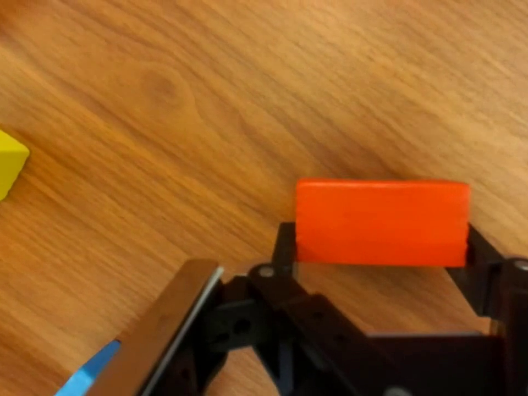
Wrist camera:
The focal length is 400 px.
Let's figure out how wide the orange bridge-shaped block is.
~3.1 cm.
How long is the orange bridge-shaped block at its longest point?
~6.2 cm.
